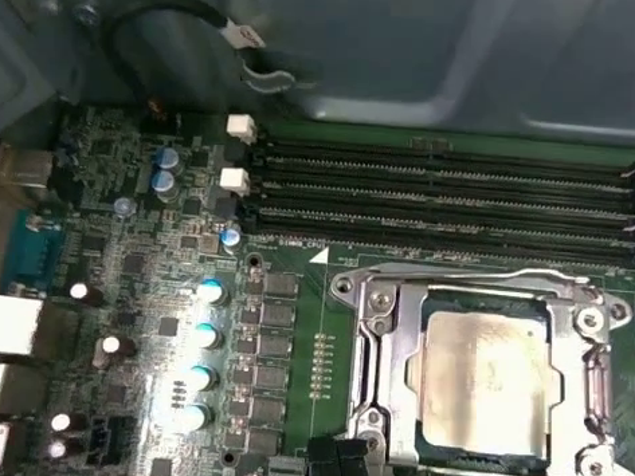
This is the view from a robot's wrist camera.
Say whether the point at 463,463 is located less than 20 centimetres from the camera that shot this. yep
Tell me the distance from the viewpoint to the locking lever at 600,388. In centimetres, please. Close to 17 centimetres.
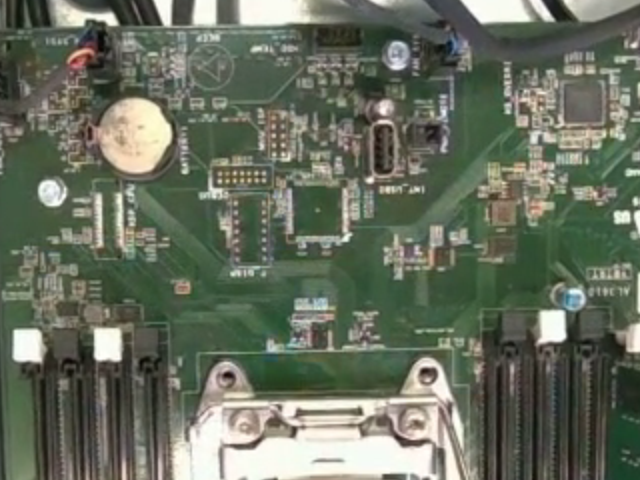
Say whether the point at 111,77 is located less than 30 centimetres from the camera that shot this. yep
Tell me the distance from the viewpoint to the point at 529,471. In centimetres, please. Close to 22 centimetres.
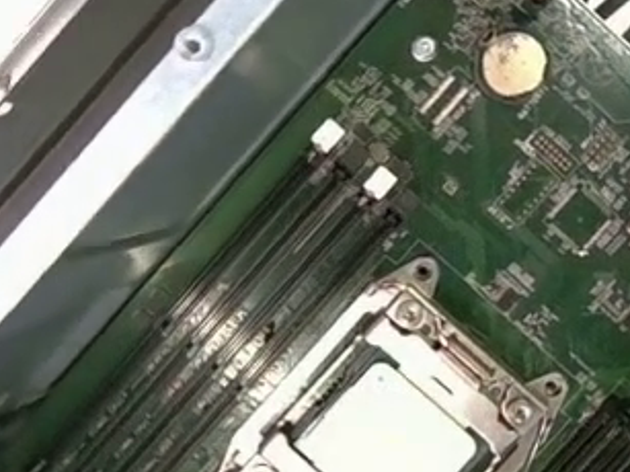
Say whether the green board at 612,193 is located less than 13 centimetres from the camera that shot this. nope
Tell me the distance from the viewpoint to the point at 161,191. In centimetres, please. Close to 19 centimetres.
